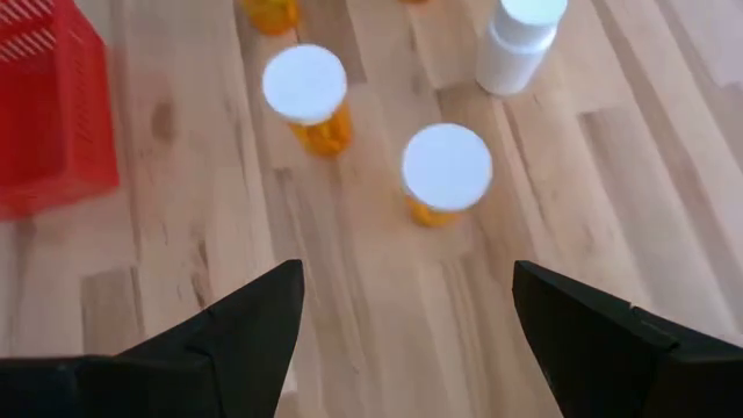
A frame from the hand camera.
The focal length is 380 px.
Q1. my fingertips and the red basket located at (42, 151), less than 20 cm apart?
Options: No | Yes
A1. No

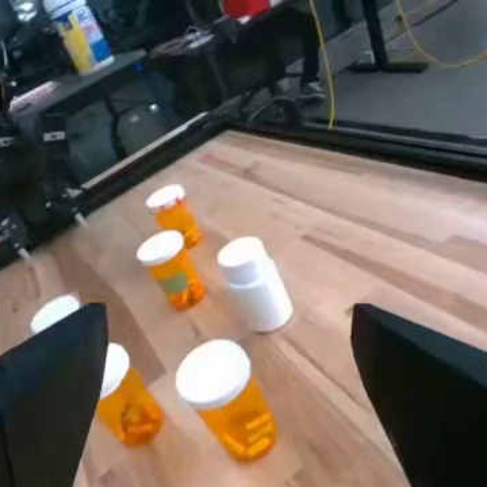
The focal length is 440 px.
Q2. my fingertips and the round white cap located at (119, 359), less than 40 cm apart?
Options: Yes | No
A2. Yes

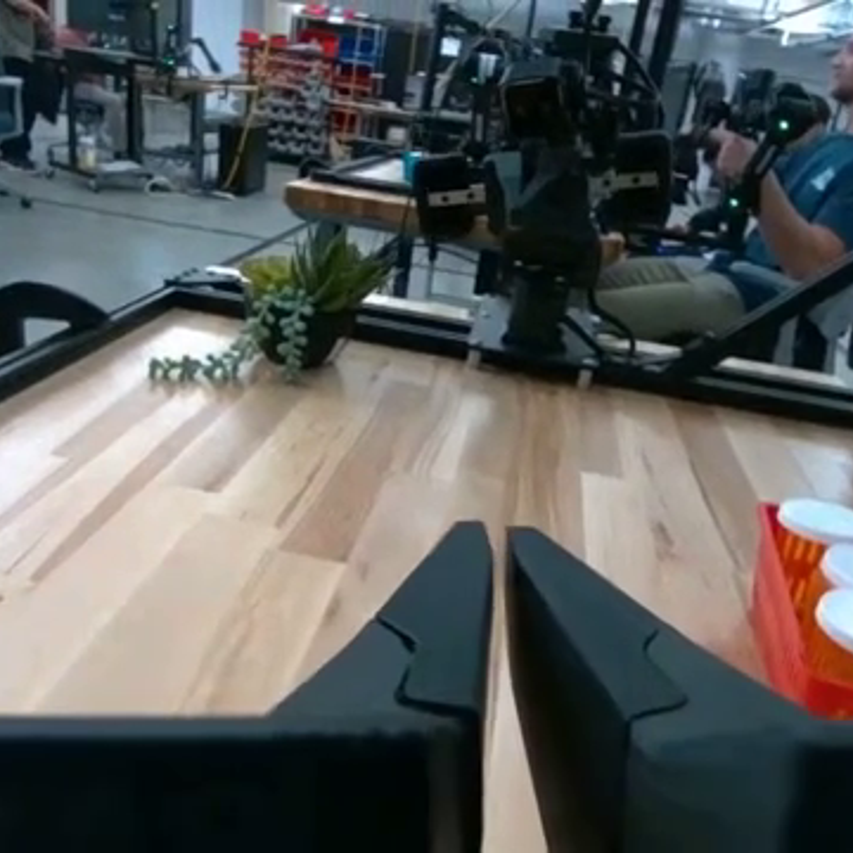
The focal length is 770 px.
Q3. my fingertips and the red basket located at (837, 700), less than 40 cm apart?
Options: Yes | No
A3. Yes

